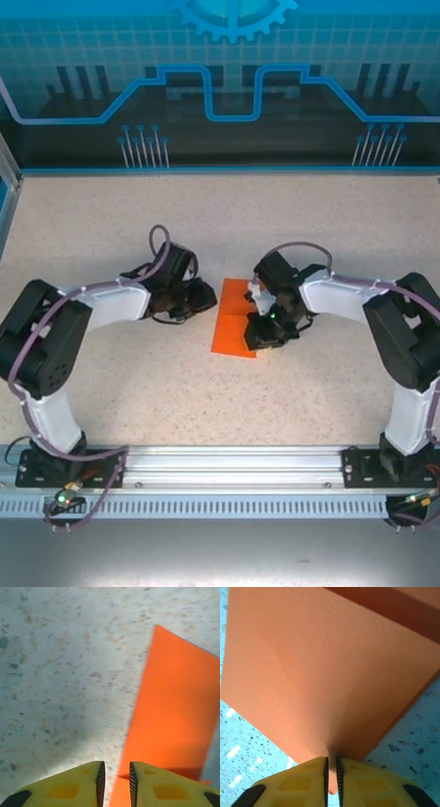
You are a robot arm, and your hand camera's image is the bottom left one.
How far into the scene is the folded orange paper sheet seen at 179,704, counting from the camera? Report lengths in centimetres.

14.2 centimetres

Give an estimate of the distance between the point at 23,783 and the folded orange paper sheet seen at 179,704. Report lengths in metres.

0.111 metres

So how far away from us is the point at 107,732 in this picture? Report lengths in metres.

0.112 metres

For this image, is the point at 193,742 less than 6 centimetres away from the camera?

no

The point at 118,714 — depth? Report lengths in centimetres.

11.4 centimetres

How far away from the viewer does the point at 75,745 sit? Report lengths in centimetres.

10.2 centimetres

